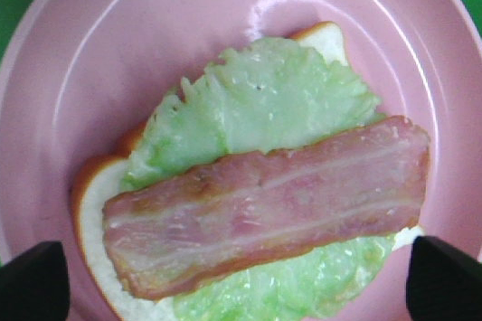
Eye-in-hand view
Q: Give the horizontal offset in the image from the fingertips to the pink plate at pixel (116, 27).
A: left by 1.7 inches
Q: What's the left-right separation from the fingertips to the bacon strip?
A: right by 0.1 inches
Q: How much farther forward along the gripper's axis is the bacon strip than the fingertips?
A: 1.9 inches
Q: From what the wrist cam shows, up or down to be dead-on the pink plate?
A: up
